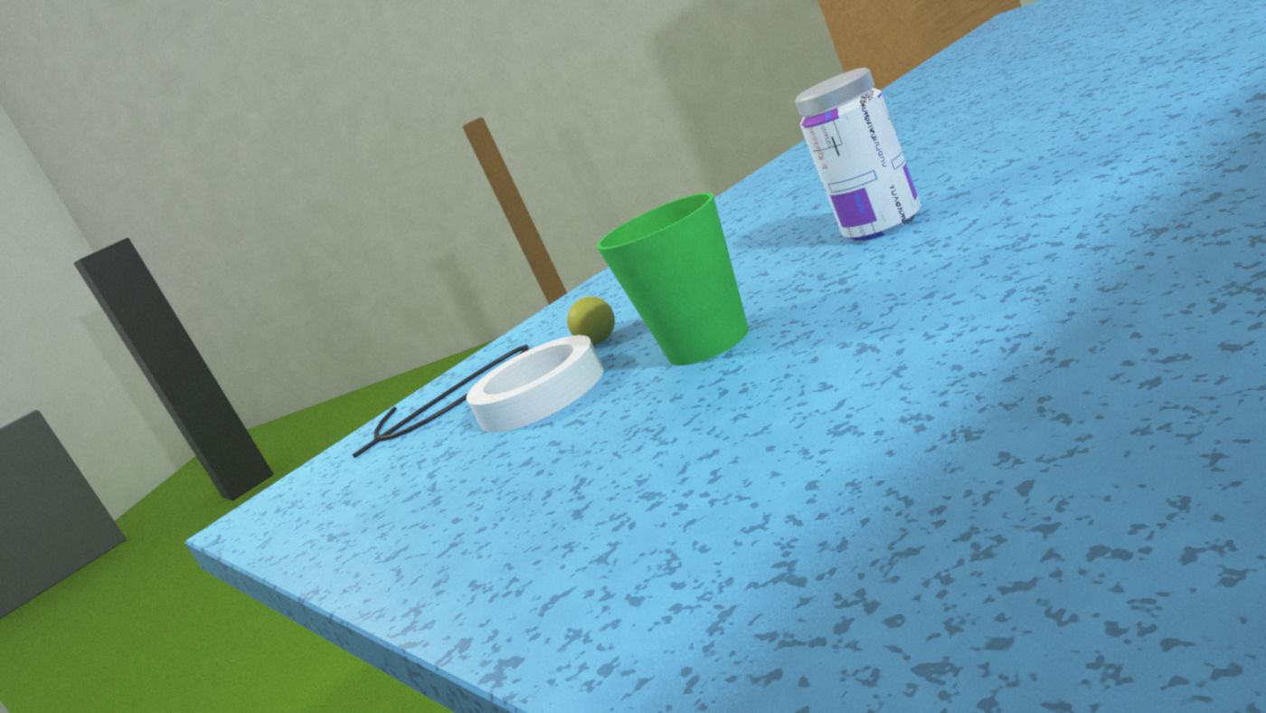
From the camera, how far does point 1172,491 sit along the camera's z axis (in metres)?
0.346

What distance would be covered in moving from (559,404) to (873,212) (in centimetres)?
27.7

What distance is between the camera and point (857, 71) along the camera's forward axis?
2.424 ft

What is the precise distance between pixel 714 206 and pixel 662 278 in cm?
6.2

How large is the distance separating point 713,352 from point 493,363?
293 millimetres

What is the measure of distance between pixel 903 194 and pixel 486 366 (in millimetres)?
392

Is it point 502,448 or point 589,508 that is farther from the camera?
point 502,448

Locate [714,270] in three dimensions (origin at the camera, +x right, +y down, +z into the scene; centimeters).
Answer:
(5.4, -5.7, 65.5)

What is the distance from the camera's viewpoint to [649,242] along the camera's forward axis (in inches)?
25.00

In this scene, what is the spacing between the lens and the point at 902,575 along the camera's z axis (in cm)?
36.8

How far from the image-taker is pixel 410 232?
380.7cm

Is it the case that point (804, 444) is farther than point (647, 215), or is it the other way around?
point (647, 215)

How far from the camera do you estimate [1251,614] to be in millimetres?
283

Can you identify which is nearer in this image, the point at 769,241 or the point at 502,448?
the point at 502,448

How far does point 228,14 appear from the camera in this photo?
3.611 m

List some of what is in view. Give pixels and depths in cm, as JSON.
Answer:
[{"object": "jar", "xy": [858, 156], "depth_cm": 73.2}]

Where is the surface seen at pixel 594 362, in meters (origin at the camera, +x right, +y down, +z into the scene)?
(-0.029, 0.004, 0.736)

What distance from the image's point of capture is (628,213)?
3.584m
